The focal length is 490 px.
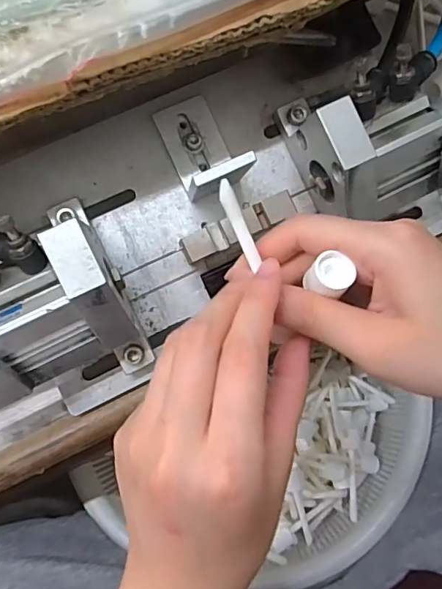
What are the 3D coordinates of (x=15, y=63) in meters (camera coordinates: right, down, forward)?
(-0.089, -0.101, 0.208)

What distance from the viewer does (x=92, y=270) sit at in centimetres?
24.3

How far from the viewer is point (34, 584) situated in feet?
1.190

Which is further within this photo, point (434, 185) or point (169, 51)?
point (434, 185)

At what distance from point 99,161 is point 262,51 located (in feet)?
0.424

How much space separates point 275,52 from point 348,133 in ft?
0.334

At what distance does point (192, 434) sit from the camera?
178 millimetres

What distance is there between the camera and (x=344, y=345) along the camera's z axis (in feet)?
0.679

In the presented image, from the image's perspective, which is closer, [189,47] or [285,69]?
[189,47]

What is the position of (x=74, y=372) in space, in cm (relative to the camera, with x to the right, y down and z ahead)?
(-9.2, 4.8, 31.5)

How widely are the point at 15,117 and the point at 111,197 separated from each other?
95 millimetres

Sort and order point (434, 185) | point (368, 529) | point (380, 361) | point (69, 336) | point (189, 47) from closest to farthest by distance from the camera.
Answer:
point (380, 361) < point (189, 47) < point (69, 336) < point (434, 185) < point (368, 529)

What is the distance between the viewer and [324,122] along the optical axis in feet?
0.831

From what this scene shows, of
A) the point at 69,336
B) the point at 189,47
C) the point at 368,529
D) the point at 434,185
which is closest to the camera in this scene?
the point at 189,47

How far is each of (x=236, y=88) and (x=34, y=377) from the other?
21.6cm

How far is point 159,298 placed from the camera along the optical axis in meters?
0.315

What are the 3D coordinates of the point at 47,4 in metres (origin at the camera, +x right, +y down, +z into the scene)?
(-0.078, -0.131, 0.213)

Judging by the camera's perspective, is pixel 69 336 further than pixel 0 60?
Yes

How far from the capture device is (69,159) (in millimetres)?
310

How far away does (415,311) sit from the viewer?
19.4 cm

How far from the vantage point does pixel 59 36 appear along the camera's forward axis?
0.682 feet

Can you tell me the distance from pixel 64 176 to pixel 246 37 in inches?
5.70

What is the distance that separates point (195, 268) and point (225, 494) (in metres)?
0.169
